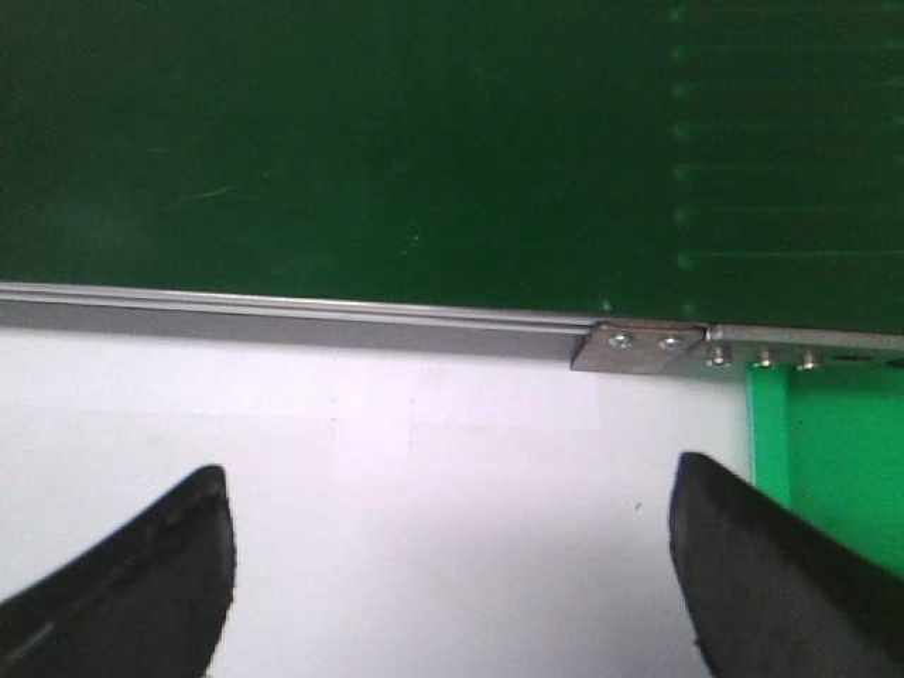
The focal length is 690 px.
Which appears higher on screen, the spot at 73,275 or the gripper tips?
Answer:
The spot at 73,275
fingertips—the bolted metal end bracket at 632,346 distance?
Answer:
Roughly 139 mm
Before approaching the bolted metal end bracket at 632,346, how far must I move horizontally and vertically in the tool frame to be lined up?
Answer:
60 mm right and 21 mm down
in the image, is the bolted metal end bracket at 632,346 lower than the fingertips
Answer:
No
